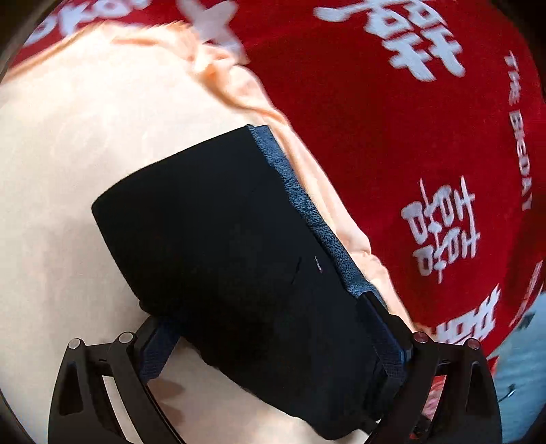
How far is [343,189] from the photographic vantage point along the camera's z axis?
0.246 m

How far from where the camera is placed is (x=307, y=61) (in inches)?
6.23

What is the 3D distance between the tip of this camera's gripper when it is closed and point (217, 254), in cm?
4.1

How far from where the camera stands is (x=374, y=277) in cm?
28.8

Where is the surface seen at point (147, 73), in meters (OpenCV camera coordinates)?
(-0.098, -0.122, 0.105)

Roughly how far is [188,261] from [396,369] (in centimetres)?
11.4

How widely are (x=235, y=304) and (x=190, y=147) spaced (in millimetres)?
105

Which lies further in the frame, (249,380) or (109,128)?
(249,380)

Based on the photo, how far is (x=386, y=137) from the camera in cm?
19.1

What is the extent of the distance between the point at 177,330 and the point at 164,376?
0.119 ft

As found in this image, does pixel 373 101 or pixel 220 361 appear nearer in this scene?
pixel 220 361

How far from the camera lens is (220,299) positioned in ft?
0.385

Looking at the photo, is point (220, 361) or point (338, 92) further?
point (338, 92)

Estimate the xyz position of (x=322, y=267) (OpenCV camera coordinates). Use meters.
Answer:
(0.040, 0.030, 0.173)

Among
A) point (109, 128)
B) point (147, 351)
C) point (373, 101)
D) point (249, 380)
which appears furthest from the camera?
point (373, 101)

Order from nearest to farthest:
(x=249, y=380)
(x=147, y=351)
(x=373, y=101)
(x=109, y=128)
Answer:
(x=147, y=351) → (x=109, y=128) → (x=249, y=380) → (x=373, y=101)

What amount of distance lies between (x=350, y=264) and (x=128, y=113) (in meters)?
0.219

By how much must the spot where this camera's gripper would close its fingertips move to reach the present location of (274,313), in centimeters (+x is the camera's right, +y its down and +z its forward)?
(0.0, 2.1, 0.7)

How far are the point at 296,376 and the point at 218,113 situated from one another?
0.221 m

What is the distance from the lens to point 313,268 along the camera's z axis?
16.7cm

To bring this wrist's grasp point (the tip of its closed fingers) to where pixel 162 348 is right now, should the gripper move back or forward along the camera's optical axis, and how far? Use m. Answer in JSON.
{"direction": "back", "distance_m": 0.057}

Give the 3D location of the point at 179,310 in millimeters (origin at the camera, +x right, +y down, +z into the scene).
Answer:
(-51, 42, 99)

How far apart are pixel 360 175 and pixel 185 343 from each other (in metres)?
0.241

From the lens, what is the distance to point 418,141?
18.1 centimetres

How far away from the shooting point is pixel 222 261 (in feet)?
0.405

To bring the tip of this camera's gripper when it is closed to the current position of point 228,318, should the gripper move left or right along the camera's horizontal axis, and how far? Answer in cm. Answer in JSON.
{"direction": "left", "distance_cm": 2.8}

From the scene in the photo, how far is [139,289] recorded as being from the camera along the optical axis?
3.56 inches
